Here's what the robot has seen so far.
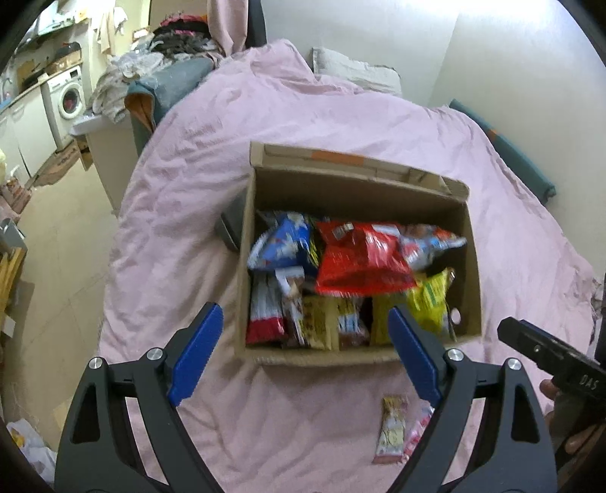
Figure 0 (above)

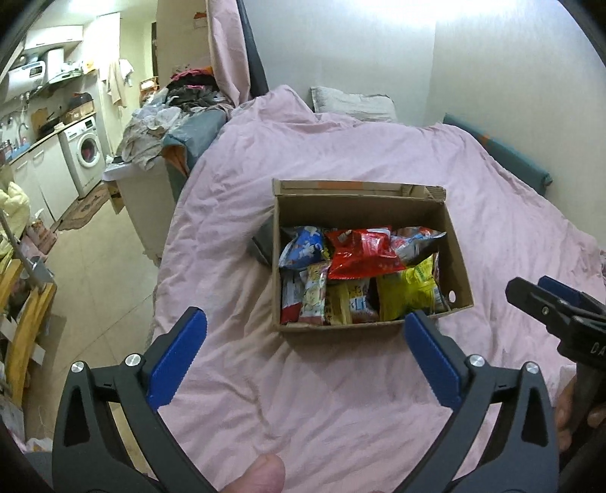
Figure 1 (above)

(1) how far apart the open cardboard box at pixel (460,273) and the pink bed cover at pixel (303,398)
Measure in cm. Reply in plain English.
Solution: 28.7 cm
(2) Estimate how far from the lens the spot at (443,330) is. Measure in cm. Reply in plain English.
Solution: Depth: 32.4 cm.
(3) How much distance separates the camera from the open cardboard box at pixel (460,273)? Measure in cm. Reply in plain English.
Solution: Estimated at 29.6 cm.
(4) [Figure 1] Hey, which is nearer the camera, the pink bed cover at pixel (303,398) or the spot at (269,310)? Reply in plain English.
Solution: Looks like the pink bed cover at pixel (303,398).
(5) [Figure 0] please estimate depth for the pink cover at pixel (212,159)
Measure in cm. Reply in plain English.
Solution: It's roughly 39.8 cm from the lens.
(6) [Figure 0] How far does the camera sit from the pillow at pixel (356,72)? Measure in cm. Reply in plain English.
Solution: 115.9 cm.
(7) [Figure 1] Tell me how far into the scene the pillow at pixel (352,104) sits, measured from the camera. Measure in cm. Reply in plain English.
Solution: About 138.2 cm.
